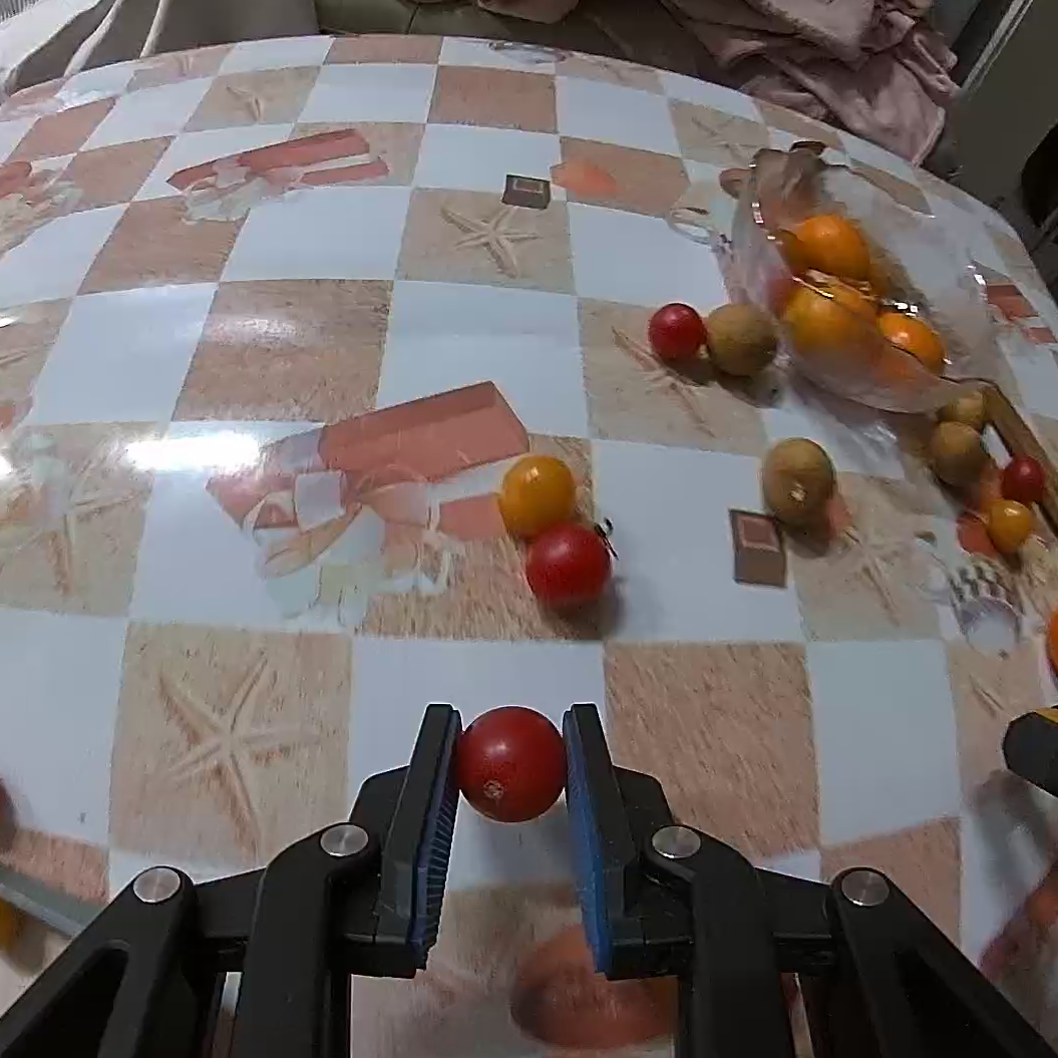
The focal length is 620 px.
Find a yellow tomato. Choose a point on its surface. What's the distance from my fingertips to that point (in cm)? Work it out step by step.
Where the fingertips would meet: at (511, 724), depth ≈ 13.1 cm
Yellow tomato: at (537, 491), depth ≈ 16.0 cm
Forward = object depth - fingertip depth = 16.0 - 13.1 = 2.9 cm
Right of the fingertips ≈ 0.7 cm
Down from the fingertips ≈ -5.3 cm
Straight-line distance = √(forward² + right² + down²) = √(2.9² + 0.7² + (-5.3)²) = 6.1 cm
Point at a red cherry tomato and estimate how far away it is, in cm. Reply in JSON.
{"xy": [508, 754], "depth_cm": 10.2}
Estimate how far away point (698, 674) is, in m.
0.17
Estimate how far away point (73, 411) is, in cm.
16.6
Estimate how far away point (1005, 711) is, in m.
0.18
